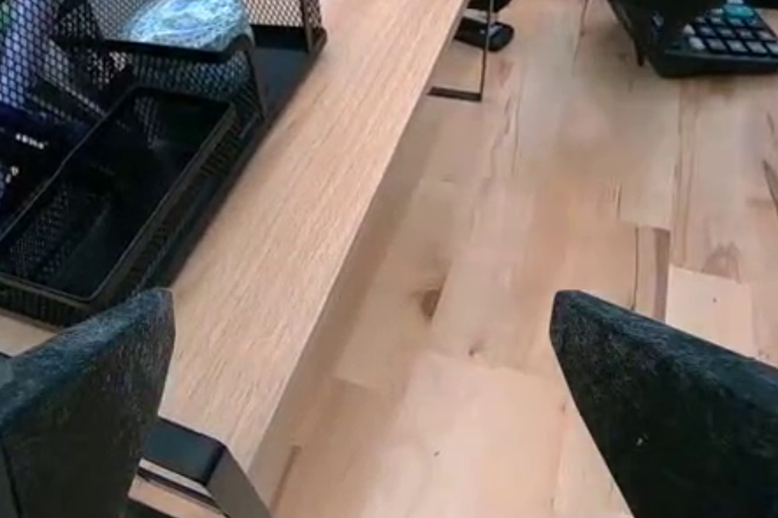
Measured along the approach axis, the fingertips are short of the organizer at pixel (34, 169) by 12cm.
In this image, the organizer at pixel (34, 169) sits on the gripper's left.
